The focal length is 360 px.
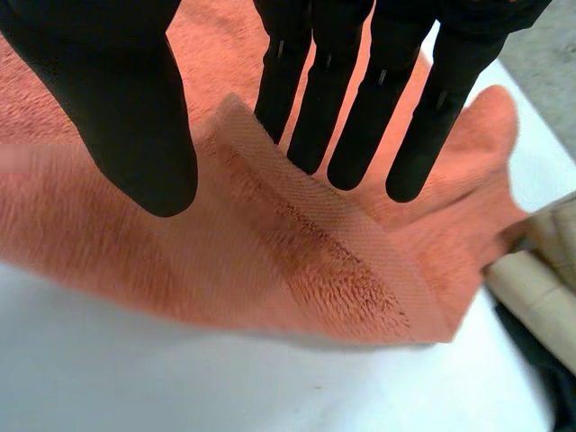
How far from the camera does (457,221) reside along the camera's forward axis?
0.861 ft

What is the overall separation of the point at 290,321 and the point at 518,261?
17.9 centimetres

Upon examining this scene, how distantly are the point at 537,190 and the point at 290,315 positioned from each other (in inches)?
14.49

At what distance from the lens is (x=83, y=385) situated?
11.6 cm

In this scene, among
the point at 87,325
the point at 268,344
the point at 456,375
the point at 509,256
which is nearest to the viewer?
the point at 87,325

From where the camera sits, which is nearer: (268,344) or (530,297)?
(268,344)

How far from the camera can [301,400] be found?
5.93 inches

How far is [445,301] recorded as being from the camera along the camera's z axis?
0.213 m

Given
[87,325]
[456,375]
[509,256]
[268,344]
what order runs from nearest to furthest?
1. [87,325]
2. [268,344]
3. [456,375]
4. [509,256]

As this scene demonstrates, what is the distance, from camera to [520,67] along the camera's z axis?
1.786ft

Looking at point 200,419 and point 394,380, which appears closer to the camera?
point 200,419

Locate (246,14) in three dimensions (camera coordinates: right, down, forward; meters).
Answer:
(-0.028, -0.141, 0.251)

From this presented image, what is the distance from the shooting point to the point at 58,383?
11.3 centimetres

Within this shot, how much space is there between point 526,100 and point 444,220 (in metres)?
0.421

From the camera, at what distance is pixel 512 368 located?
0.752 ft

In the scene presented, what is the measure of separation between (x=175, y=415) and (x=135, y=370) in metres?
0.021

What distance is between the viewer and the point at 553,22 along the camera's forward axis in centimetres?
50.3

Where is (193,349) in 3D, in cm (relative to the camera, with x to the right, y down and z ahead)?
(-3.6, 5.3, 13.8)

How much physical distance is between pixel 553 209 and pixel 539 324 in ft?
0.252

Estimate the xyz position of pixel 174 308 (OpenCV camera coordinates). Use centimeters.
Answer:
(-4.3, 3.7, 13.6)

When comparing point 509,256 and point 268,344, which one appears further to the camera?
point 509,256

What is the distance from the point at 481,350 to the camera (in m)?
0.222

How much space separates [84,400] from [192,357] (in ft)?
0.122
